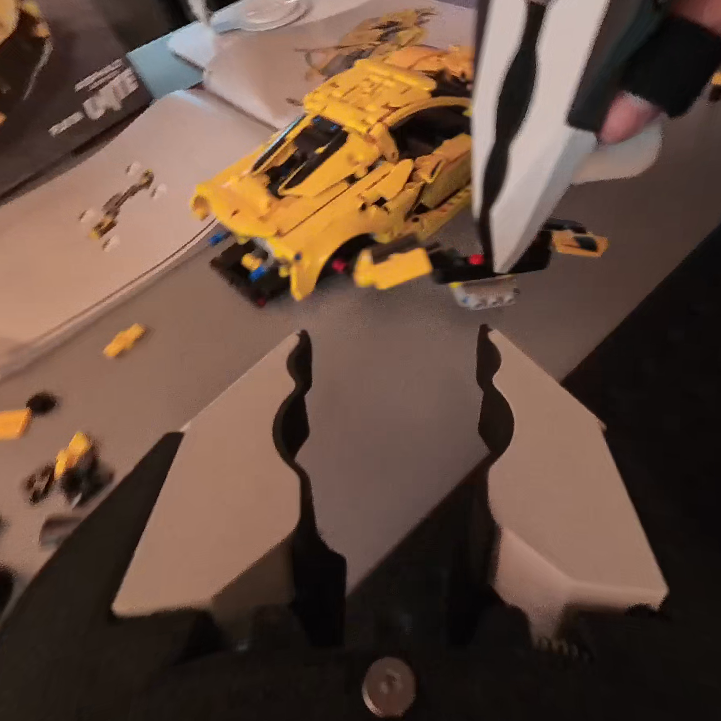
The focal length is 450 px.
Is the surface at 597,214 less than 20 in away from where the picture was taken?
yep
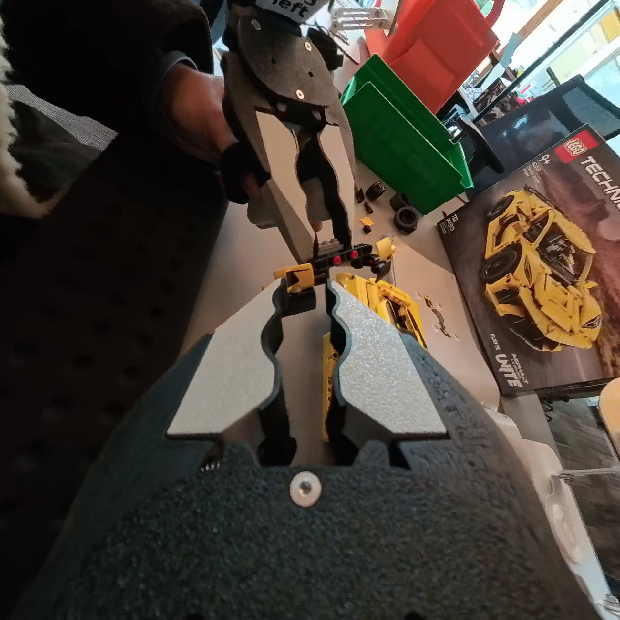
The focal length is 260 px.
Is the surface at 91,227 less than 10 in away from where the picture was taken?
yep
